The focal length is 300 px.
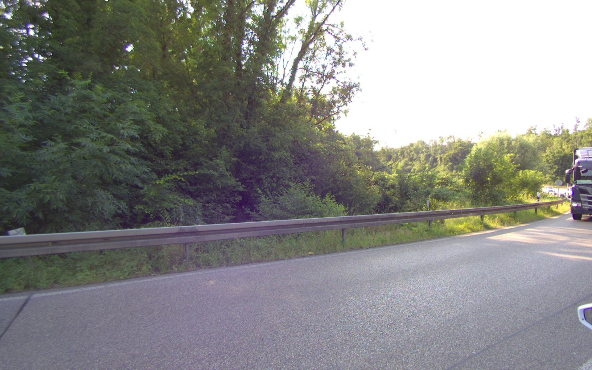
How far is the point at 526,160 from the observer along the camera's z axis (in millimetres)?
41389

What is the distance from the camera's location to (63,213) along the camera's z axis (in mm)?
5475

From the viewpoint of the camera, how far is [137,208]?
8.18 m

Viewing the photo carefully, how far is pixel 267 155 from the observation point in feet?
46.7

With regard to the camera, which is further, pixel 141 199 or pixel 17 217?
pixel 141 199

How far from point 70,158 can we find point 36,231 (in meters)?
1.39

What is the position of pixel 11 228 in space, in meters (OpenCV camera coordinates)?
(-5.13, 0.70, 5.43)

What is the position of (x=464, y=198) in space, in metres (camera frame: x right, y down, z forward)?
(9.31, 0.61, 17.05)

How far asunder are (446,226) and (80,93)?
12109mm

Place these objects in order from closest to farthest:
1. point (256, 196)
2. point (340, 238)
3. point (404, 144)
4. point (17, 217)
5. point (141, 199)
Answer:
point (17, 217) → point (340, 238) → point (141, 199) → point (256, 196) → point (404, 144)

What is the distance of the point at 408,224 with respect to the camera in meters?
10.2

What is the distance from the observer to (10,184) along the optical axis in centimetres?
609

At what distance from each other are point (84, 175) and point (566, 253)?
10.6m

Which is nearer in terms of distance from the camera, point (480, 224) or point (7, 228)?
point (7, 228)

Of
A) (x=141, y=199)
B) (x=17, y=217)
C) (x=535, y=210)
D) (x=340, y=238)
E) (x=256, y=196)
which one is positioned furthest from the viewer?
(x=535, y=210)

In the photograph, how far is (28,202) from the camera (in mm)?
5034

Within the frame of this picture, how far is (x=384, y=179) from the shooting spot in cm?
2745

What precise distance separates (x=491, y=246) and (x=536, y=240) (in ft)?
6.74

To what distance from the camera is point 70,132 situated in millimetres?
7283

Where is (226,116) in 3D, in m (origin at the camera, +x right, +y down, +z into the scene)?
(-3.33, -3.14, 14.04)

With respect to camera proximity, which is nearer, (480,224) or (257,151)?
(480,224)

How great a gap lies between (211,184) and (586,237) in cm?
1255

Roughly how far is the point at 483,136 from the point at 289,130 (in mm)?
43442
